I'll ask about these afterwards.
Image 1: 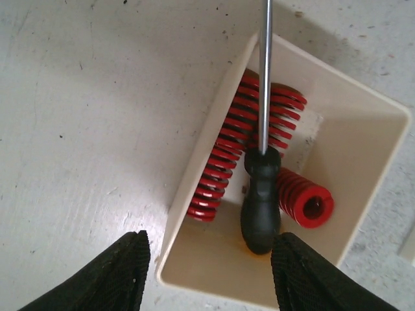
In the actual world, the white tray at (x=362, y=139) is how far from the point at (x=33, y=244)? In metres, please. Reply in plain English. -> The white tray at (x=362, y=139) and the point at (x=33, y=244) are 0.255m apart.
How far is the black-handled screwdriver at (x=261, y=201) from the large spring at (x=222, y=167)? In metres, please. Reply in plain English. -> The direct distance between the black-handled screwdriver at (x=261, y=201) and the large spring at (x=222, y=167) works out to 0.035m.
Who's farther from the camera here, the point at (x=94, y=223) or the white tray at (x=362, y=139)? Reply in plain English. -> Comparing the white tray at (x=362, y=139) and the point at (x=94, y=223), the more distant object is the point at (x=94, y=223).
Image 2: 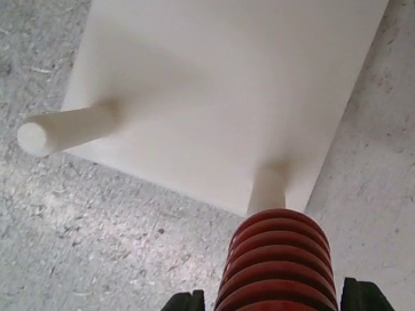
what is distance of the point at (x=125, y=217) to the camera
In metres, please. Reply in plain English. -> The distance between the lens and the point at (x=125, y=217) is 0.231m.
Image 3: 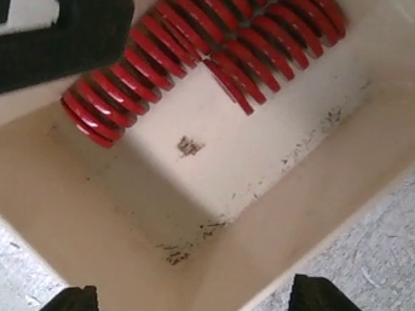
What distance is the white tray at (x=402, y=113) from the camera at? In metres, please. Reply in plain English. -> Looking through the camera, the white tray at (x=402, y=113) is about 0.179m away.
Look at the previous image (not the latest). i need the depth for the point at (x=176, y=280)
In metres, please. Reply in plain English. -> The range from the camera to the point at (x=176, y=280) is 0.233m.
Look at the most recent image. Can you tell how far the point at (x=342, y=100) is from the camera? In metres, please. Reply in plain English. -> The scene depth at the point at (x=342, y=100) is 0.212m.
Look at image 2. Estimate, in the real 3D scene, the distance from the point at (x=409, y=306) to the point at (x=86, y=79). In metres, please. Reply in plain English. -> The point at (x=409, y=306) and the point at (x=86, y=79) sit about 0.193m from each other.
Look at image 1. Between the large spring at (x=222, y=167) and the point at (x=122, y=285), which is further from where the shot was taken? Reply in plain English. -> Looking at the point at (x=122, y=285) and the large spring at (x=222, y=167), the one further back is the large spring at (x=222, y=167).
